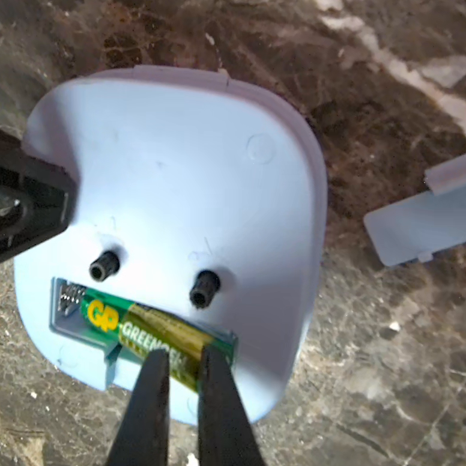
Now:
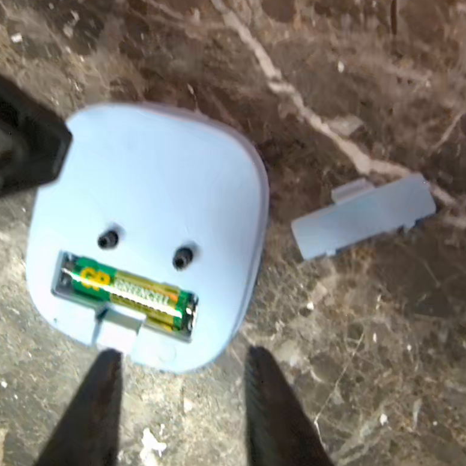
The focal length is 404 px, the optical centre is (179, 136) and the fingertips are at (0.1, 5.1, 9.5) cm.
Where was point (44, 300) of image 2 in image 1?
[42, 337]
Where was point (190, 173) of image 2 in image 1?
[208, 169]
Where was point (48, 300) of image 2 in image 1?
[48, 337]
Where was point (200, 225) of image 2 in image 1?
[229, 239]
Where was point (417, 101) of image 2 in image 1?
out of view
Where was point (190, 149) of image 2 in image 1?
[207, 135]
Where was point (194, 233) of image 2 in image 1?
[220, 251]
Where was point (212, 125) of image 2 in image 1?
[238, 95]
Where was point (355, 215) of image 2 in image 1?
[463, 205]
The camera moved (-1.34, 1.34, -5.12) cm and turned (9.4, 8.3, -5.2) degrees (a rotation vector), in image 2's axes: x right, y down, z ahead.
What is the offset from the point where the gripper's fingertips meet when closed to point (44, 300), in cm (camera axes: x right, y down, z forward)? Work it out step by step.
Same point in image 1: (42, 337)
Lens distortion: small
Without the rotation = (42, 337) rotated by (-9.4, -8.3, 5.2) degrees = (-71, 427)
Parallax in y = 427 - 300 = 127 px
Pixels from centre = 427 - 136 = 291 px
Depth = (focal length * move down - pixels from centre * move ahead) / parallax = (404 * 1.34 - 291 * (-5.12)) / 127 = (541.36 - (-1489.92)) / 127 = 2031.28 / 127 = 16.0 cm
Right of the camera ~ -5.3 cm
Down from the camera ~ 6.1 cm
From the fingertips = (right, down, depth) - fingertips = (-5.3, 6.1, 16.0) - (0.1, 5.1, 9.5) = (-5.4, 1.0, 6.5) cm
Is that point where the fingertips would close? no
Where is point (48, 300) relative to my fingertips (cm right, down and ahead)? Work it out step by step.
Same point in image 1: (48, 337)
Lens distortion: small
Without the rotation = (48, 337) rotated by (-9.4, -8.3, 5.2) degrees = (-64, 428)
Parallax in y = 428 - 300 = 128 px
Pixels from centre = 428 - 136 = 292 px
Depth = (focal length * move down - pixels from centre * move ahead) / parallax = (404 * 1.34 - 292 * (-5.12)) / 128 = (541.36 - (-1495.04)) / 128 = 2036.4 / 128 = 15.9 cm
Right of the camera ~ -5.1 cm
Down from the camera ~ 6.0 cm
From the fingertips = (right, down, depth) - fingertips = (-5.1, 6.0, 15.9) - (0.1, 5.1, 9.5) = (-5.2, 0.9, 6.4) cm
Is that point where the fingertips would close? no
